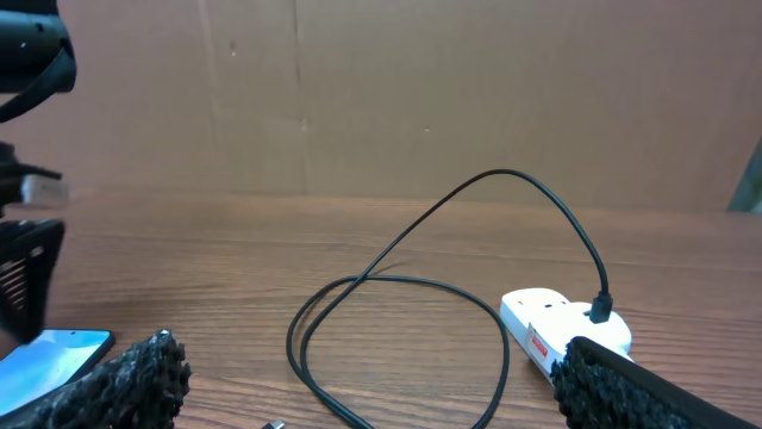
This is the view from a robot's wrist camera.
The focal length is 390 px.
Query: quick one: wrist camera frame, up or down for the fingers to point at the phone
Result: Down.
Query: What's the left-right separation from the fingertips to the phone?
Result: Left 272 millimeters.
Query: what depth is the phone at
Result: 313 millimeters.
